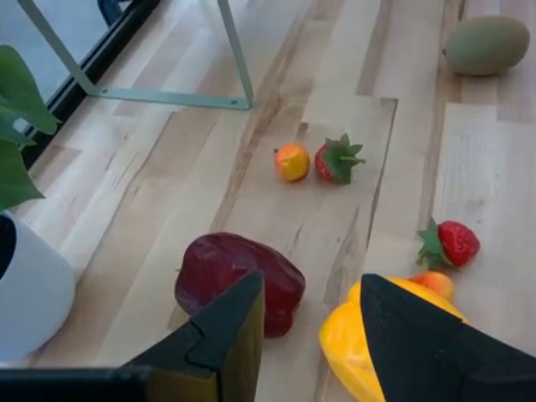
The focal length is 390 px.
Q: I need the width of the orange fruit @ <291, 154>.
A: Probably around 29 mm.
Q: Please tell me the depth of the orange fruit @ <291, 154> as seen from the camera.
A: Looks like 326 mm.
